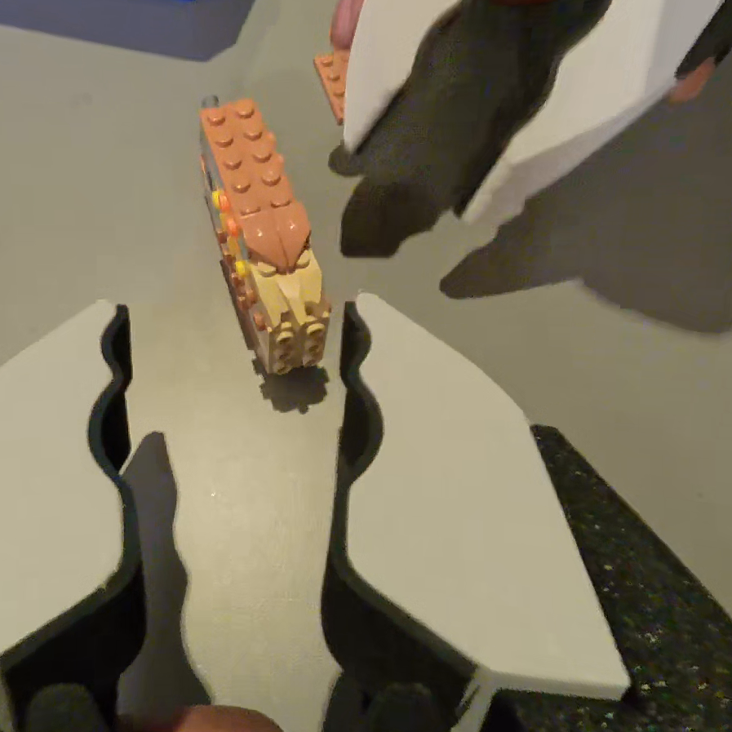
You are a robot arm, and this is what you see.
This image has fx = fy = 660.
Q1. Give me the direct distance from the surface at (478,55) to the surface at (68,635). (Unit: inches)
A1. 9.9 in

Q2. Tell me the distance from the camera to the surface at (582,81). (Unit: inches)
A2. 6.6 in

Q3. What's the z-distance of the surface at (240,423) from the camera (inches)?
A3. 7.1 in

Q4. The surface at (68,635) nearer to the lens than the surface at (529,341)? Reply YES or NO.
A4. YES

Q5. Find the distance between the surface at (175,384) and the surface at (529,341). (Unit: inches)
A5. 4.1 in

